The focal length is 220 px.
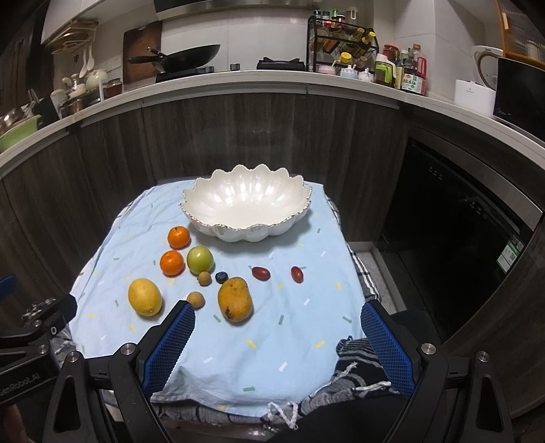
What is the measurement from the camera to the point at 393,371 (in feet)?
0.21

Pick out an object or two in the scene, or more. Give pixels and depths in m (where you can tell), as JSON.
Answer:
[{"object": "white scalloped bowl", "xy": [246, 207], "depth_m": 0.545}, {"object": "spice rack", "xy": [337, 45]}, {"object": "striped towel", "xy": [357, 366], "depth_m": 0.196}, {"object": "mango", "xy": [235, 298], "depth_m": 0.290}, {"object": "lemon", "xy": [144, 296], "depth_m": 0.270}]

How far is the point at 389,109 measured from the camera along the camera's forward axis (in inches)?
26.57

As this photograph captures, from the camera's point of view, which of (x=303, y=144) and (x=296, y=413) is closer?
(x=296, y=413)

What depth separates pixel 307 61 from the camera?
3.262ft

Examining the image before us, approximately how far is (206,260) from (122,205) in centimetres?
80.4

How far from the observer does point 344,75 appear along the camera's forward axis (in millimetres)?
838

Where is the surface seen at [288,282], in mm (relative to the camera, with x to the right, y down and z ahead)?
(26, 100, 358)

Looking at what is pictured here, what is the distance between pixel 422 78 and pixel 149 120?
1065 millimetres

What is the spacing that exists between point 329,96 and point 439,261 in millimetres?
662

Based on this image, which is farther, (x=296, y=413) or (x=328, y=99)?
(x=328, y=99)

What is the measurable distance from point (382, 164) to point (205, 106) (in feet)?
2.31

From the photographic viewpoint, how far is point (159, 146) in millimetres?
742

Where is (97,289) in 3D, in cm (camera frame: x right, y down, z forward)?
(-33.6, 12.1, 31.4)

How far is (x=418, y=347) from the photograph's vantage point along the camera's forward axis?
0.202ft

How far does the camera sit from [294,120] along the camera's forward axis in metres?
0.72

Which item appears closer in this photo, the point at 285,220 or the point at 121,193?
the point at 285,220

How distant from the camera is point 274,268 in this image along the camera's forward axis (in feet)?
1.26
